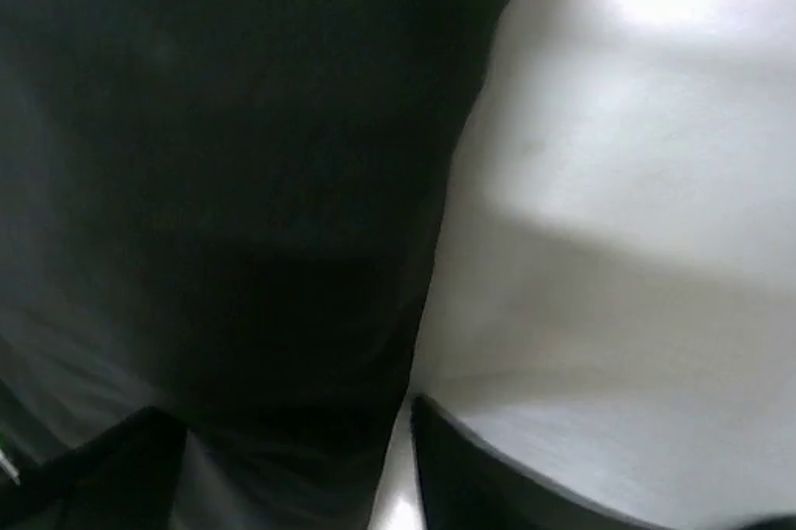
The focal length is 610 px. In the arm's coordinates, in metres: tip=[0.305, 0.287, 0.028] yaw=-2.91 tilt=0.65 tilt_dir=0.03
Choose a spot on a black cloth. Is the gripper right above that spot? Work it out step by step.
Black cloth: pixel (153, 181)
Going straight down, the gripper lands at: (297, 405)
Error right in the image ≈ -0.021 m
Error up in the image ≈ 0.060 m
Image right, in the arm's axes = (cos(yaw), sin(yaw)) = (cos(-2.91), sin(-2.91)) = (-0.973, -0.230)
Image up, in the arm's axes = (-sin(yaw), cos(yaw)) = (0.230, -0.973)
Move = error right × image right + error up × image up = -0.021 × (-0.973, -0.230) + 0.060 × (0.230, -0.973) = (0.034, -0.054) m
Target = tip + move = (0.305, 0.287) + (0.034, -0.054) = (0.339, 0.233) m
Length of the move = √(0.034² + (-0.054)²) = 0.064 m
Lined up (within 0.02 m)? 0.064 ≥ 0.02, so no
